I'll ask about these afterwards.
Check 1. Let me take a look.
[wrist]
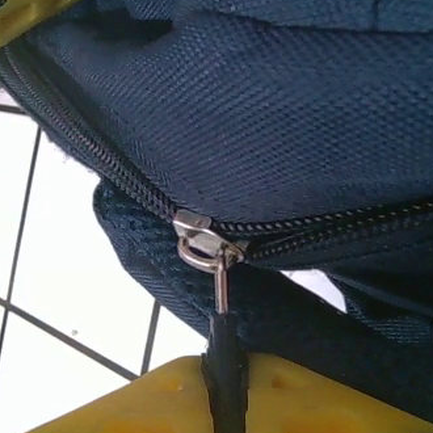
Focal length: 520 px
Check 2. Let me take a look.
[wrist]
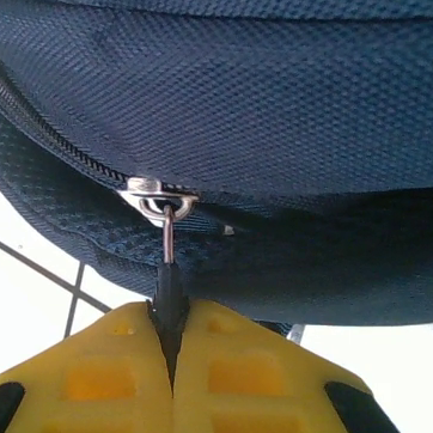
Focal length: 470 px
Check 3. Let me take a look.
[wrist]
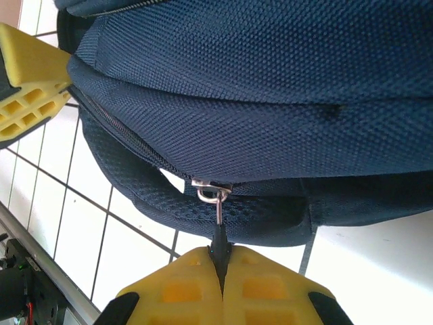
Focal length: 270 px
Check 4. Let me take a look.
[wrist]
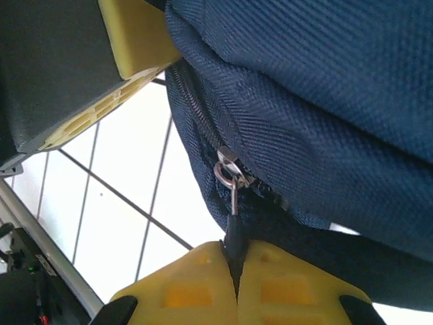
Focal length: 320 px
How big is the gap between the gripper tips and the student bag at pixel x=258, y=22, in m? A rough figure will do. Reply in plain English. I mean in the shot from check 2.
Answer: The distance separating the student bag at pixel x=258, y=22 from the fingertips is 0.06 m.
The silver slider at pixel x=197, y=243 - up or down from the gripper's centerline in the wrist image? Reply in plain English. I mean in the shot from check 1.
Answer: In the wrist camera image, pointing straight at the silver slider at pixel x=197, y=243 requires the gripper to move up.
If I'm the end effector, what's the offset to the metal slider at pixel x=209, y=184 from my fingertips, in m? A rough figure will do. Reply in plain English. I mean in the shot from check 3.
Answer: In the end effector's own frame, reaching the metal slider at pixel x=209, y=184 takes a move of 0.00 m to the left, 0.02 m up and 0.02 m forward.
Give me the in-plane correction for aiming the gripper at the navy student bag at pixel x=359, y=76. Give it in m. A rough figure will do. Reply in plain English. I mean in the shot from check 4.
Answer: To aim the arm at the navy student bag at pixel x=359, y=76, jog it 0.02 m to the right and 0.06 m up.
